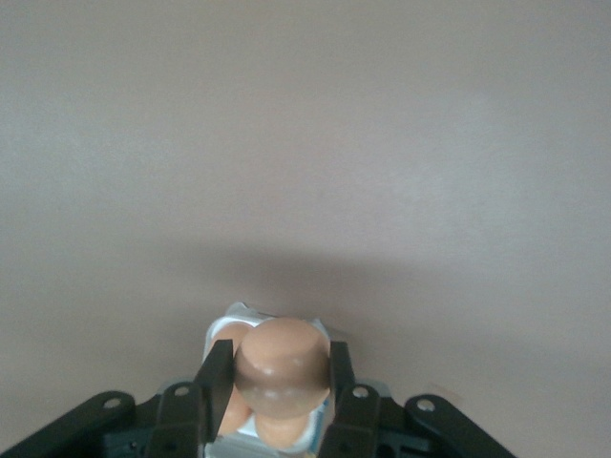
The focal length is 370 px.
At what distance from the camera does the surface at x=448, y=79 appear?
12.0 in
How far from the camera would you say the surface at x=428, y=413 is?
4.1 in
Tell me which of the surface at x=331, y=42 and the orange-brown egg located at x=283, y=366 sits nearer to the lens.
The orange-brown egg located at x=283, y=366
